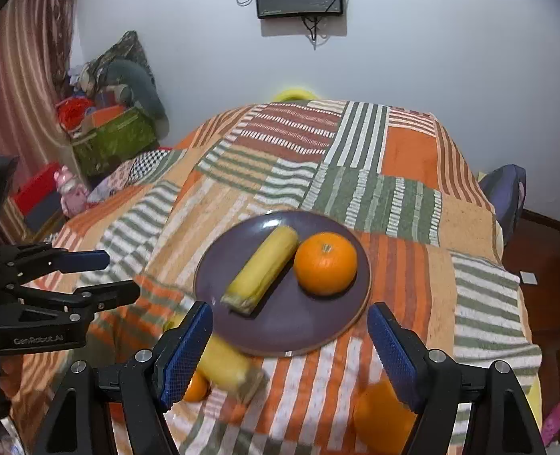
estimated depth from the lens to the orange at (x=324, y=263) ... 22.3 centimetres
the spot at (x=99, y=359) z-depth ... 19.1 centimetres
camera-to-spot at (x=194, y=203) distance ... 35.4 centimetres
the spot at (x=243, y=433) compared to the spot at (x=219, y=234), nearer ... The spot at (x=243, y=433)
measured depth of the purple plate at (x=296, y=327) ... 21.8 centimetres
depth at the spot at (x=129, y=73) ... 106.3 centimetres
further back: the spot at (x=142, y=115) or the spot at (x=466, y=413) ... The spot at (x=142, y=115)
